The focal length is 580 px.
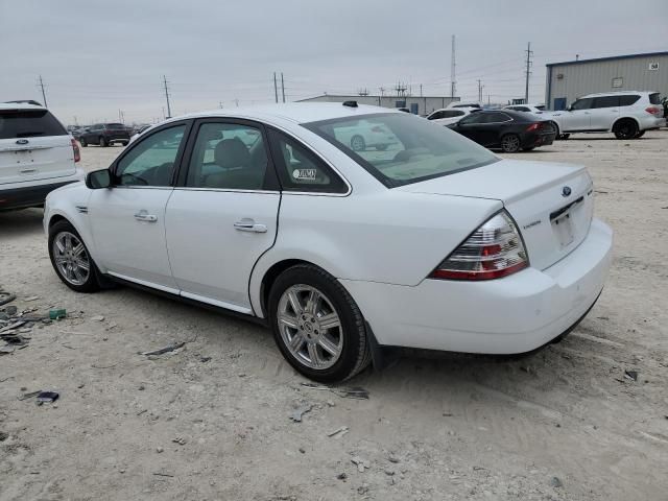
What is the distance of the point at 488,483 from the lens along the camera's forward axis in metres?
2.50

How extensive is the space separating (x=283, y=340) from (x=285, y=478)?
102 cm

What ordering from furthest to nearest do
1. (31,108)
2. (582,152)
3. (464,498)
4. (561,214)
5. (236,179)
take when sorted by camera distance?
(582,152), (31,108), (236,179), (561,214), (464,498)

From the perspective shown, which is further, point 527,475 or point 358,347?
point 358,347

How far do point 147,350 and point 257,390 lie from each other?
3.51 ft

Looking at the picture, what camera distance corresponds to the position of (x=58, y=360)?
392 centimetres

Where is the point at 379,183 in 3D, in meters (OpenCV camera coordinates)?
(0.24, -0.35, 3.03)

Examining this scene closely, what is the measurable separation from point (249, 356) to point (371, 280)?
134cm

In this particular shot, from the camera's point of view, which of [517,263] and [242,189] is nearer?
[517,263]

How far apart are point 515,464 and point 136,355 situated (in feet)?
8.42

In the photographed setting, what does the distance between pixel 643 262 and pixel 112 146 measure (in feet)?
124

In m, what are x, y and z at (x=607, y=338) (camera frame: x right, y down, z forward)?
(1.82, 0.58, 3.84)

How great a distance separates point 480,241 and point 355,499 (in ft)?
4.09

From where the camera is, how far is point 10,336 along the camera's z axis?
4332mm

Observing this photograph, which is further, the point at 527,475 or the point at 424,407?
the point at 424,407

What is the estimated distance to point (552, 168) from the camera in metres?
3.53

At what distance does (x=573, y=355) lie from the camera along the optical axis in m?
3.63

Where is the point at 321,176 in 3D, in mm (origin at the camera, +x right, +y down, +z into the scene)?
(-67, -409, 3221)

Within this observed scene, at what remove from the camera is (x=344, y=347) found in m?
3.15

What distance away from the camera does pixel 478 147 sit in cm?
406

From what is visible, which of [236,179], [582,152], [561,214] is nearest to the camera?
[561,214]

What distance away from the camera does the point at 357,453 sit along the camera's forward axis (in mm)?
2768

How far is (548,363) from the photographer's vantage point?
3.55m
